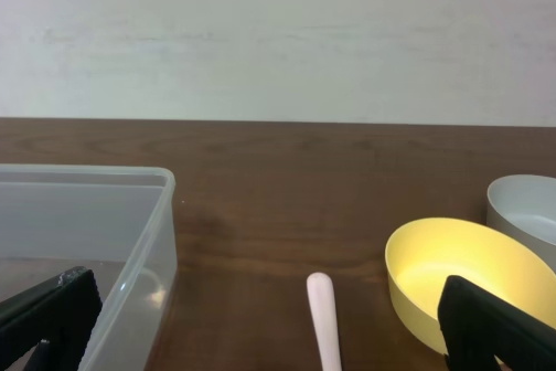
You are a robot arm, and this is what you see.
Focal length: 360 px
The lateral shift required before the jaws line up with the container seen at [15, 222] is 23.9 centimeters to the left.
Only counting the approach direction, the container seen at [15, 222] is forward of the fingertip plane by 21.5 centimeters.
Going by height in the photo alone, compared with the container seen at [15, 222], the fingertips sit lower.
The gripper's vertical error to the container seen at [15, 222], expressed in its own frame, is 11.5 centimeters down.
